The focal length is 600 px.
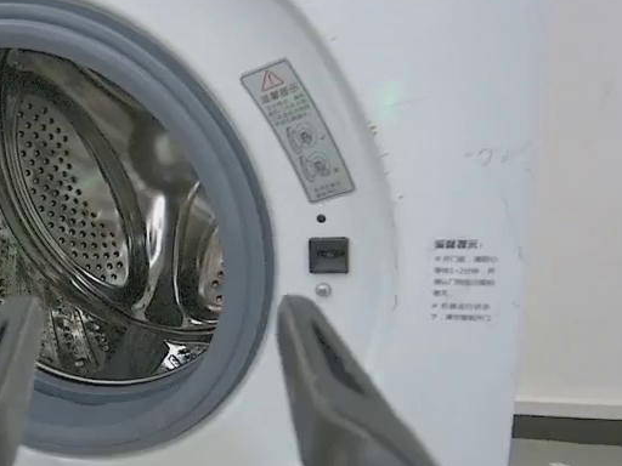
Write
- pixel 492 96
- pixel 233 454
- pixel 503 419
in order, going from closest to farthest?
pixel 492 96 → pixel 503 419 → pixel 233 454

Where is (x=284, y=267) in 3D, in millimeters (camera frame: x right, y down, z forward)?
(-16, 21, 367)

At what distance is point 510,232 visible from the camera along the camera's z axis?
331mm

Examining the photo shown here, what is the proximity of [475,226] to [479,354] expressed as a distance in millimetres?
73

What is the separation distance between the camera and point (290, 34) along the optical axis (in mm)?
325

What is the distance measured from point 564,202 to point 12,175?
2.314ft

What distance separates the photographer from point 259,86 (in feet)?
1.102

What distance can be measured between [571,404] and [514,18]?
0.766 metres

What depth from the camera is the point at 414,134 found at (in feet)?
1.049

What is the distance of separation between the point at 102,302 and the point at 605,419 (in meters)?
0.715

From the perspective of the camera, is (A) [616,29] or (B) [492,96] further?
(A) [616,29]

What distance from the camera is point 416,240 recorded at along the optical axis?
1.103ft

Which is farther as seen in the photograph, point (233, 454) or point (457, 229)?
point (233, 454)

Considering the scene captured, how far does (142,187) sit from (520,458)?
65.1 cm

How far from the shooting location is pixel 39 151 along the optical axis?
2.385 ft

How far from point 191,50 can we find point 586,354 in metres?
0.766

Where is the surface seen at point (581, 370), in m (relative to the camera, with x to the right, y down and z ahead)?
(0.358, 0.191, 0.918)

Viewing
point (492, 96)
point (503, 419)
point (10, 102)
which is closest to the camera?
point (492, 96)

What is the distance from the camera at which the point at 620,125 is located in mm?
817

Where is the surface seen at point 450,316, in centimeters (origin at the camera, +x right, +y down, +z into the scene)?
(7.2, 4.5, 34.7)

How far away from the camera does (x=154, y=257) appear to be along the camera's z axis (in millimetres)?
789

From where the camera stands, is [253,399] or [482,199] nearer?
[482,199]

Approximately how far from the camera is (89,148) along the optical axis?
0.738m
